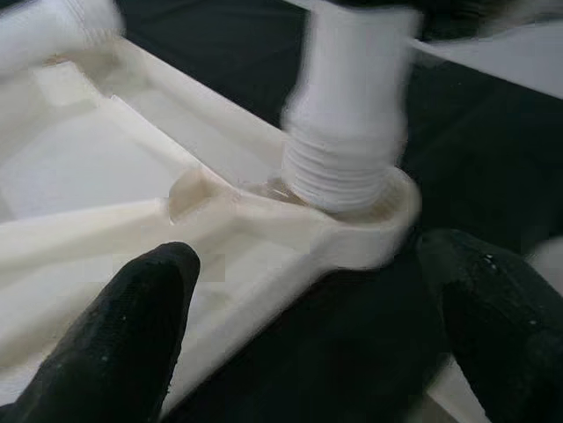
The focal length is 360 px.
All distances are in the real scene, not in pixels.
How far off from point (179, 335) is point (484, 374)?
0.222 ft

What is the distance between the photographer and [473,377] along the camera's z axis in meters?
0.07

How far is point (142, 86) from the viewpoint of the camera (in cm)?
33.1

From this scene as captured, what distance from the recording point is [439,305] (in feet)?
0.27

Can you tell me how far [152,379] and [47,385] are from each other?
1.9 cm

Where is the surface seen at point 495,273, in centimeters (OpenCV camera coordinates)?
(4.0, 1.2, 7.0)

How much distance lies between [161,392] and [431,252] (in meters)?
0.07

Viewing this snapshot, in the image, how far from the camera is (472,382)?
2.87 inches

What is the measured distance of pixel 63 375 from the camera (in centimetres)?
5.7

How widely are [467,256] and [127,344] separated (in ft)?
0.23

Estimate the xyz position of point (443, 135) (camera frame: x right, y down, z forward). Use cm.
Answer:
(12.8, -6.2, 29.5)

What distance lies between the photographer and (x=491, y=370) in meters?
0.07

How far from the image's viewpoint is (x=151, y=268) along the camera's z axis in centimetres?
7.8

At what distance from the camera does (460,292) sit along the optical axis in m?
0.07

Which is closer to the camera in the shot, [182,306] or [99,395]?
[99,395]

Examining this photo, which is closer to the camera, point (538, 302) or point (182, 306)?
point (538, 302)

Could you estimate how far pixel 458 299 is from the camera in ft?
0.25

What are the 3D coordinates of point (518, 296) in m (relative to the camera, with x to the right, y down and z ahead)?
(0.041, 0.015, 0.065)
